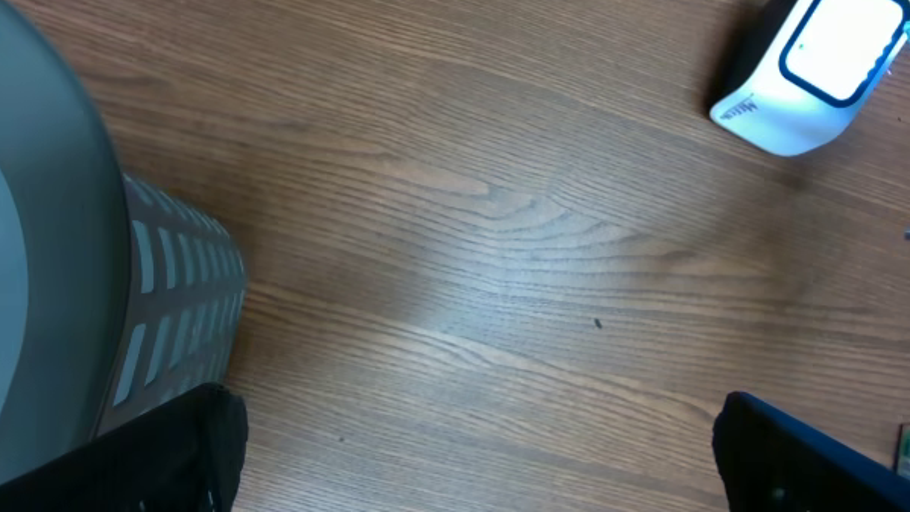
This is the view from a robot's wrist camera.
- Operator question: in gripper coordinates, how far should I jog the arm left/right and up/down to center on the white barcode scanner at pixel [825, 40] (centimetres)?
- Move the gripper 25.8 centimetres to the right and 4.6 centimetres up.
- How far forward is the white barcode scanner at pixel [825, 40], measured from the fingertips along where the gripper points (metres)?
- Still 0.317 metres.
